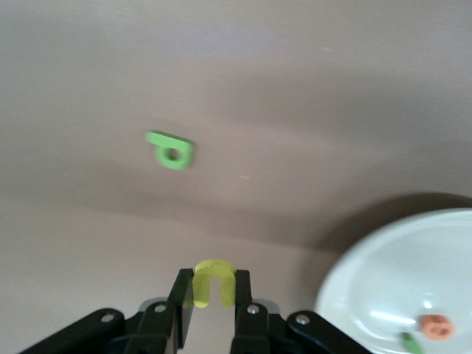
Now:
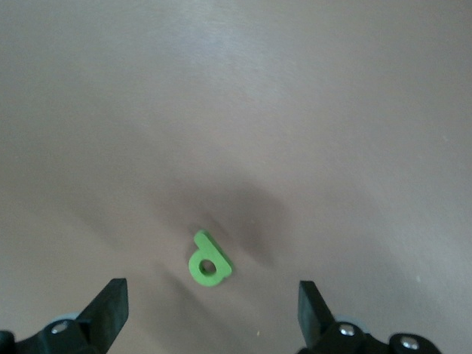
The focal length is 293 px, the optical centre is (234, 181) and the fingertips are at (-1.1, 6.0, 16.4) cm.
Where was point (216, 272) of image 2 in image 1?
[181, 153]
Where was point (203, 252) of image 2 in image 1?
[163, 145]
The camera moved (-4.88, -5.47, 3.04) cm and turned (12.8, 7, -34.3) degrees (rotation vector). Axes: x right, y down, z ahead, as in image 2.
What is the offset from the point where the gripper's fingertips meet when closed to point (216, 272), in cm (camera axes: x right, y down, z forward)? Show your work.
Match in image 1: (181, 153)
Lens distortion: small
With the camera's turn undone = (181, 153) rotated by (-12.8, -7, 34.3) degrees = (152, 179)
Shift in y = 179 - 272 = -93 px
Pixels from centre = 179 - 181 = -2 px
Depth = (focal length * move down - pixels from centre * move ahead) / shift = (293 * (-5.47) - (-2) * 3.04) / (-93) = (-1602.71 - (-6.08)) / (-93) = -1596.63 / (-93) = 17.2 cm
Right of the camera = (x - centre x) * depth / focal length = (216 - 234) * 17.2 / 293 = -1.1 cm
Down from the camera = (y - centre y) * depth / focal length = (272 - 181) * 17.2 / 293 = 5.3 cm
Offset = (right, down, depth) - fingertips = (-1.1, 5.3, 17.2) - (-1.1, 6.0, 16.4) = (0.0, -0.7, 0.8) cm
Between the fingers? maybe
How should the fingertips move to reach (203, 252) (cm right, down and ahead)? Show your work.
Match in image 1: (163, 145)
Lens distortion: small
With the camera's turn undone = (163, 145) rotated by (-12.8, -7, 34.3) degrees = (142, 162)
Shift in y = 162 - 252 = -90 px
Pixels from centre = 162 - 181 = -19 px
Depth = (focal length * move down - pixels from centre * move ahead) / shift = (293 * (-5.47) - (-19) * 3.04) / (-90) = (-1602.71 - (-57.76)) / (-90) = -1544.95 / (-90) = 17.2 cm
Right of the camera = (x - centre x) * depth / focal length = (203 - 234) * 17.2 / 293 = -1.8 cm
Down from the camera = (y - centre y) * depth / focal length = (252 - 181) * 17.2 / 293 = 4.2 cm
Offset = (right, down, depth) - fingertips = (-1.8, 4.2, 17.2) - (-1.1, 6.0, 16.4) = (-0.7, -1.8, 0.8) cm
Between the fingers? maybe
